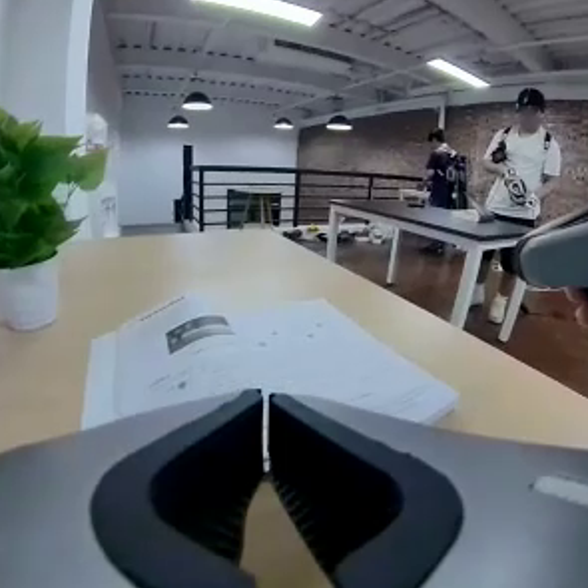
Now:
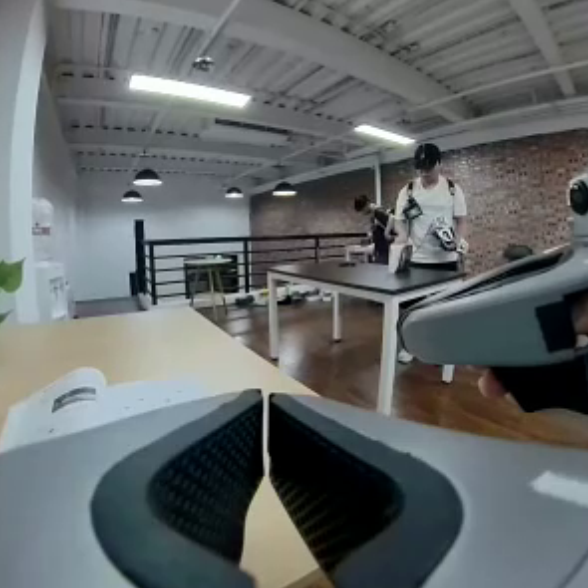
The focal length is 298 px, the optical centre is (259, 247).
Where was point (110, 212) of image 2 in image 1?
[155, 137]
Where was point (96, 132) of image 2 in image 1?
[144, 52]
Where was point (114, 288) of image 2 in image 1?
[158, 214]
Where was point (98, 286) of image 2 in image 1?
[142, 211]
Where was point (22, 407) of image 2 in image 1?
[112, 340]
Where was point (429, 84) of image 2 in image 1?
[512, 26]
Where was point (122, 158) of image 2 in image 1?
[169, 82]
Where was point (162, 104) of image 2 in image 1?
[220, 20]
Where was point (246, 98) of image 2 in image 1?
[314, 16]
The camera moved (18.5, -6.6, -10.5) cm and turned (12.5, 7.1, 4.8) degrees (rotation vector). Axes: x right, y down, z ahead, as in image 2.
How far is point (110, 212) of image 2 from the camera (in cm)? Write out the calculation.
In image 1: (155, 137)
Lens distortion: too large to triangulate
Depth by eye ≈ 550.6 cm
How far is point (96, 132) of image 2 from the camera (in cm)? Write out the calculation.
In image 1: (144, 52)
Lens distortion: too large to triangulate
Depth by eye ≈ 484.0 cm
